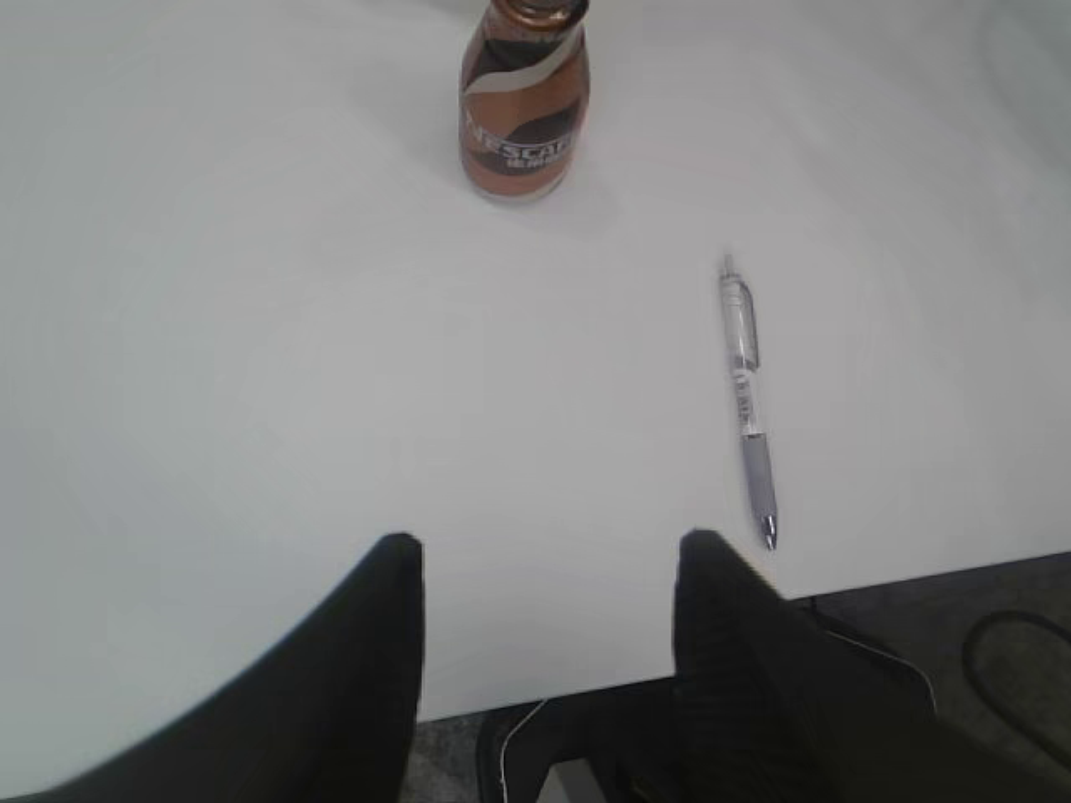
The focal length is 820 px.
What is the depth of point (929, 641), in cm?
125.0
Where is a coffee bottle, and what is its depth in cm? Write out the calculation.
Position in the image: (526, 82)
Endpoints: (461, 99), (588, 99)
Size in the image = 588 - 461 = 127 px
Physical size ≈ 5.4 cm
Distance from the camera = focal length · physical size / size in the image = 820 · 5.4 / 127 = 34.9 cm
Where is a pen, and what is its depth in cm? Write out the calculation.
Position in the image: (738, 305)
Endpoints: (731, 257), (768, 548)
Size in the image = √((768 - 731)² + (548 - 257)²) = 293 px
Physical size ≈ 14.9 cm
Distance from the camera = focal length · physical size / size in the image = 820 · 14.9 / 293 = 41.7 cm
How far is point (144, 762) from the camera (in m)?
0.067
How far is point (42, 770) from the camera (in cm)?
34.5
